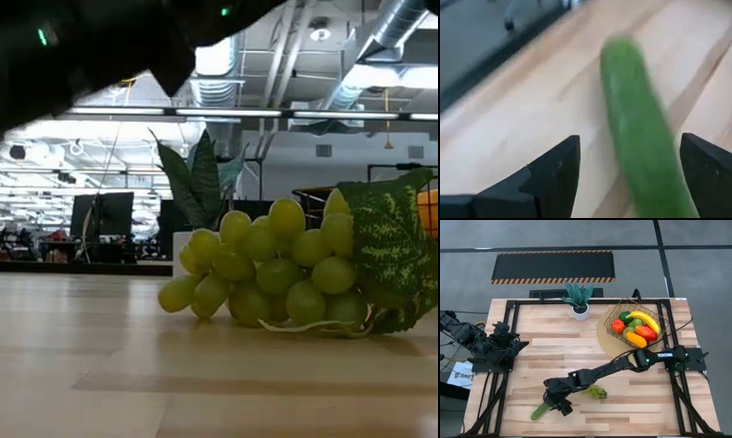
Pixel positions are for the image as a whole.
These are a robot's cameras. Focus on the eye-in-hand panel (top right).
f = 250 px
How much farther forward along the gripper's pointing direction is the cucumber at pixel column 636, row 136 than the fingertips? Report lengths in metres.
0.023 m
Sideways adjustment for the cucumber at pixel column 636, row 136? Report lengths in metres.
Right: 0.006 m
